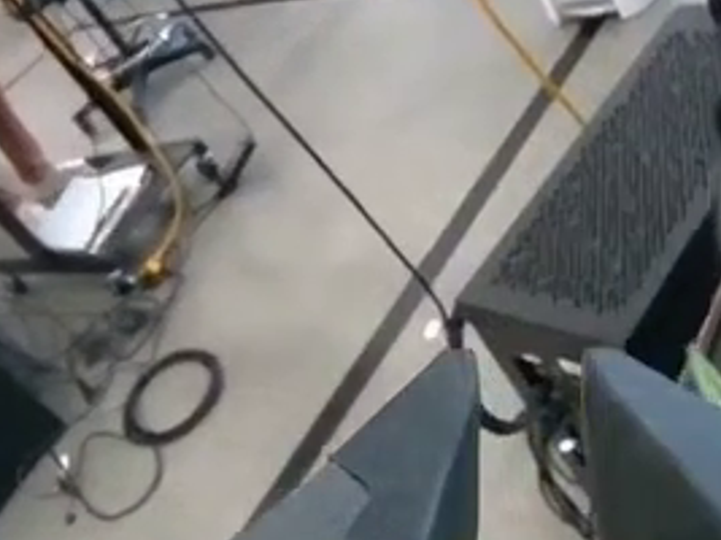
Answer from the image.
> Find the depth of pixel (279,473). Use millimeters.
Approximately 1862 millimeters.
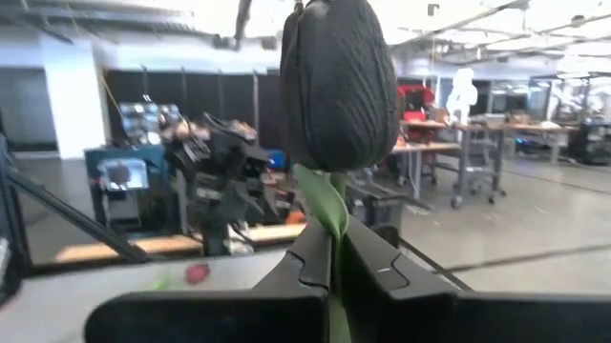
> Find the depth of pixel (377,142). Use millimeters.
Approximately 88 millimeters.
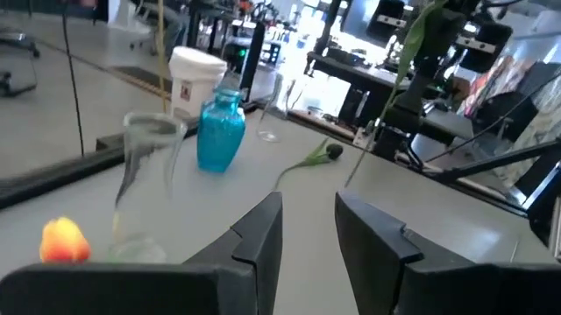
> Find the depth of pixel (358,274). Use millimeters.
Approximately 83 millimeters.
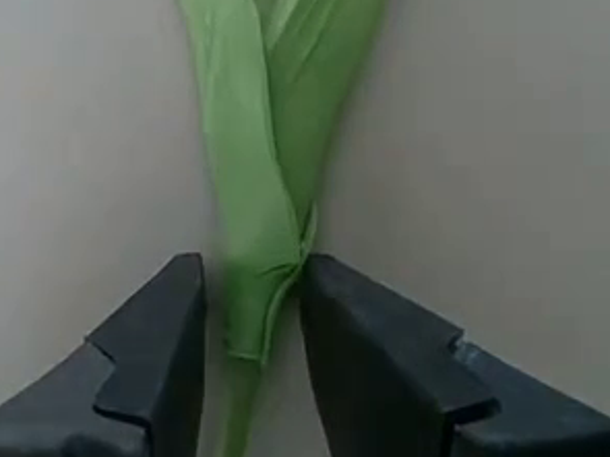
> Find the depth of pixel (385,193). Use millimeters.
Approximately 107 millimeters.
